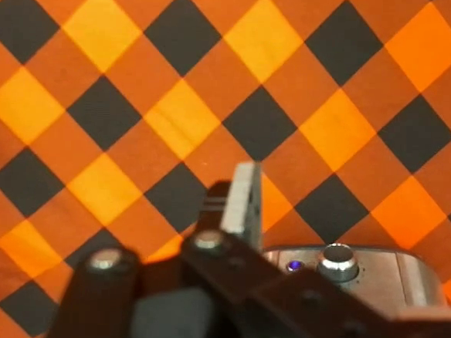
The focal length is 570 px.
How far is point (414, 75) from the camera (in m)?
0.371
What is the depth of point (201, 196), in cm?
40.3
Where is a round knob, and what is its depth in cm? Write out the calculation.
Position in the image: (336, 261)
Endpoints: (317, 263), (357, 263)
Size in the image = 357 - 317 = 40 px
True size: about 2.4 cm
Depth = focal length * true size / size in the image = 570 * 2.4 / 40 = 34.2 cm
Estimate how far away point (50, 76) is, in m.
0.386
